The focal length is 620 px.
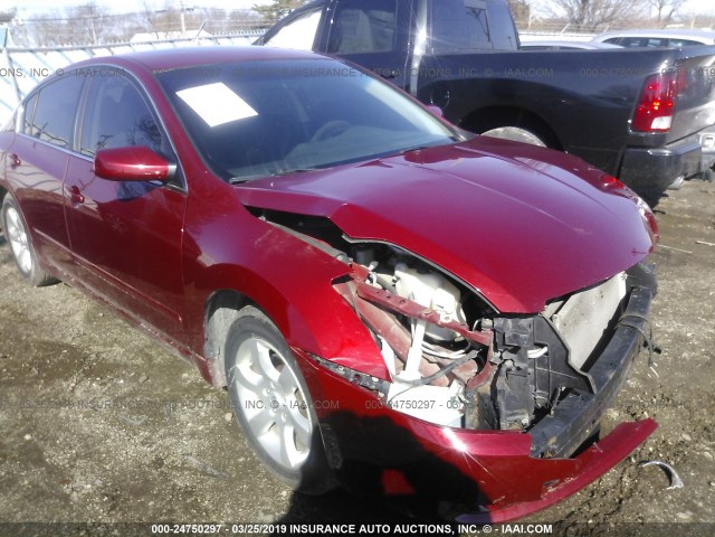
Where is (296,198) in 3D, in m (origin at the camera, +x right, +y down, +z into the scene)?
(-0.22, -0.25, 2.27)

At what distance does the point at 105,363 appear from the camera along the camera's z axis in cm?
346

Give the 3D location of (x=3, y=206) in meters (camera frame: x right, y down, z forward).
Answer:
(-2.53, -0.44, 4.47)

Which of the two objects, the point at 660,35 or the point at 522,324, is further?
the point at 660,35

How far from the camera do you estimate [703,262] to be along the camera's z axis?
4.59 metres

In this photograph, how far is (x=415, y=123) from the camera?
3.35 meters

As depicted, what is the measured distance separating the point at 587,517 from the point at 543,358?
0.66m

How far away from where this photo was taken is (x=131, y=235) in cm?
286

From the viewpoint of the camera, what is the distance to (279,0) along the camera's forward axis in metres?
33.3

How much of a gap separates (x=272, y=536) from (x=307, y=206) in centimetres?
120

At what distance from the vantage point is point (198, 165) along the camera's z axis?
101 inches

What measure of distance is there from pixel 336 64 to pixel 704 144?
3.11 metres

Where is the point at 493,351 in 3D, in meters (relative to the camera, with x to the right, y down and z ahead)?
(0.44, 0.27, 2.04)

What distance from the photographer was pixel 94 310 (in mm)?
4121

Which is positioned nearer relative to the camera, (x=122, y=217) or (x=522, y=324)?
(x=522, y=324)

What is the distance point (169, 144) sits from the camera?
8.84ft

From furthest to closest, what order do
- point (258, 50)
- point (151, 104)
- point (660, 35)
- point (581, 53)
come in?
point (660, 35) → point (581, 53) → point (258, 50) → point (151, 104)

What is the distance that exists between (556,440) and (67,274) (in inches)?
117

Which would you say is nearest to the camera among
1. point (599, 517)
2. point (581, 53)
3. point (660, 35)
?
point (599, 517)

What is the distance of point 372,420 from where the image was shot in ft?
6.45

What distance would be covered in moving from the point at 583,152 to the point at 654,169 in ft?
1.66

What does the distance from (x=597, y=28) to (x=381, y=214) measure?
27045 millimetres

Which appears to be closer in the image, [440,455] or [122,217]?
[440,455]
